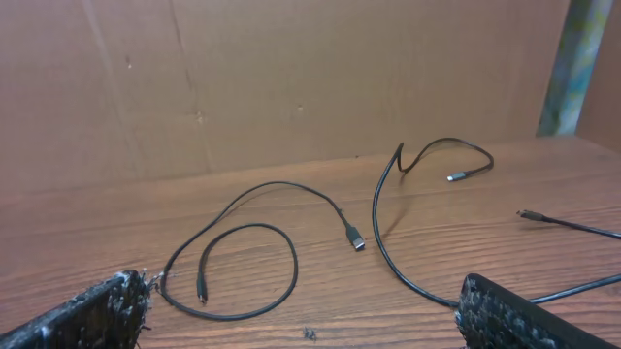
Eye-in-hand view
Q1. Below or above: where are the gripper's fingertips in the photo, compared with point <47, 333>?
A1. above

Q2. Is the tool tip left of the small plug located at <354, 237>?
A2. yes

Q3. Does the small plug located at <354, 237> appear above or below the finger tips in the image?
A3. above

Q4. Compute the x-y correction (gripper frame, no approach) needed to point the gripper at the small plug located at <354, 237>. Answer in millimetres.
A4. 57 mm right, 165 mm down

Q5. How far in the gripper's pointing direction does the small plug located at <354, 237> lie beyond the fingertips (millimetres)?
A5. approximately 254 mm

